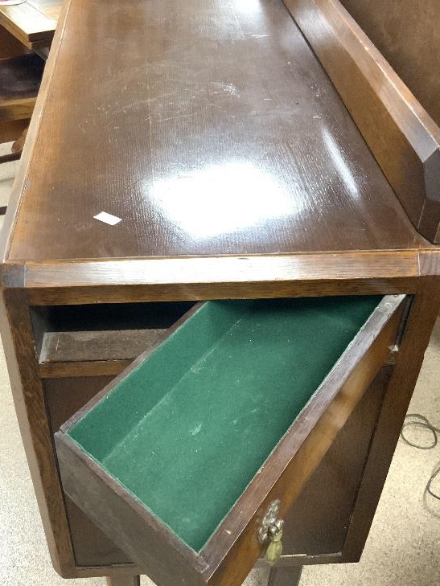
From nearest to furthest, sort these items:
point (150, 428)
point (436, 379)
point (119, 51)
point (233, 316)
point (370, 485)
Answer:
1. point (150, 428)
2. point (233, 316)
3. point (370, 485)
4. point (119, 51)
5. point (436, 379)

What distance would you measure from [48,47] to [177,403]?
57.2 inches

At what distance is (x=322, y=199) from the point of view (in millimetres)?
743

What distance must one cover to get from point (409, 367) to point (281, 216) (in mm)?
235

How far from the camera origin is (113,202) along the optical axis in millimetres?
721

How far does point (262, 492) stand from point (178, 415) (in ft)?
0.65

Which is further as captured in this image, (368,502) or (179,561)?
(368,502)

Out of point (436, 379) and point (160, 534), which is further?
point (436, 379)

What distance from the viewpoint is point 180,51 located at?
3.58ft

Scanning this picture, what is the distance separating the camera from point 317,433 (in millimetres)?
542

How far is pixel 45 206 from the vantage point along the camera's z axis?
27.8 inches

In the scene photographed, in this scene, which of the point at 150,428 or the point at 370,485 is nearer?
the point at 150,428

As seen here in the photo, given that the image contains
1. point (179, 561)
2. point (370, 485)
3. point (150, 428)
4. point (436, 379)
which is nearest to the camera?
point (179, 561)

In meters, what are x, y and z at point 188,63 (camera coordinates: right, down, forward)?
(-0.05, -0.38, 1.05)

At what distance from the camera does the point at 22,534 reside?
135 centimetres

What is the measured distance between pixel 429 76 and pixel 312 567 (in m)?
1.03

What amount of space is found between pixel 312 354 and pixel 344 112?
400 mm

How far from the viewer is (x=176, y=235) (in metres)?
0.68

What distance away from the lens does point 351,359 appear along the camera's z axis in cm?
58

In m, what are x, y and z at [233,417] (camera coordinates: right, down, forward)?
(0.01, 0.13, 0.67)

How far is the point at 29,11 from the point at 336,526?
1673mm

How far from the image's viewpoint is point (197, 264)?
64 cm

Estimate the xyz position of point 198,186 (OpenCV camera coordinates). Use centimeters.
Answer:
(-3, -13, 76)
